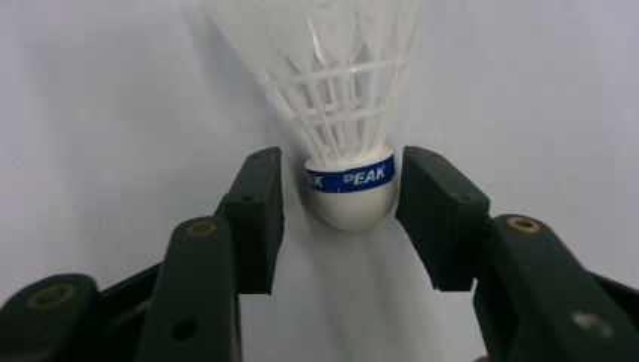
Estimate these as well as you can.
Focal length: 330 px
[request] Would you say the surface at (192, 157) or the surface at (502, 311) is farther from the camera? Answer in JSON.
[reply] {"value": "surface at (192, 157)"}
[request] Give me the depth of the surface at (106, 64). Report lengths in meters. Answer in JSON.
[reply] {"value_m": 0.105}
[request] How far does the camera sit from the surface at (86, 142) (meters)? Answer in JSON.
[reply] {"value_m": 0.106}
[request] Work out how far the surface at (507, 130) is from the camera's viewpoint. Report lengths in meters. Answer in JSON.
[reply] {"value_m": 0.117}
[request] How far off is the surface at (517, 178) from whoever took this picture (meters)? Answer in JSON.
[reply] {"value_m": 0.118}
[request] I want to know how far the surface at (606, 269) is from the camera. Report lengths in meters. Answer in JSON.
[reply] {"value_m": 0.122}
